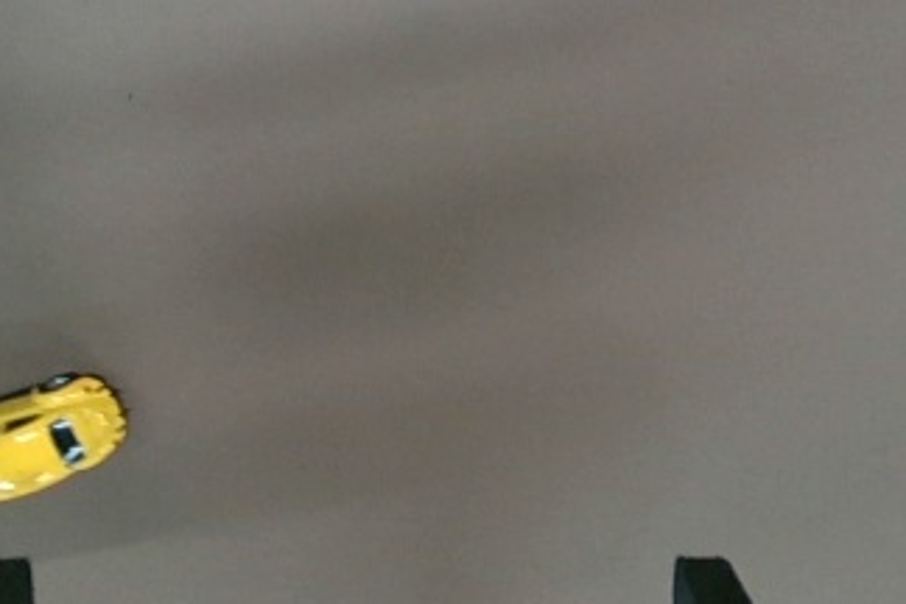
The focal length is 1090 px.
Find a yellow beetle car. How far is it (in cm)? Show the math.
Position in the image: (9, 448)
Edge pixels: (6, 399), (37, 491)
Apparent span = √((37 − 6)² + (491 − 399)²) = 97 px
Physical span ≈ 5.0 cm
Depth = focal length × physical span / apparent span = 1090 × 5.0 / 97 = 56.2 cm
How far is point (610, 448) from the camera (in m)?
0.584
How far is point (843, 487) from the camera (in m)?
0.598
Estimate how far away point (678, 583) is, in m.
0.146
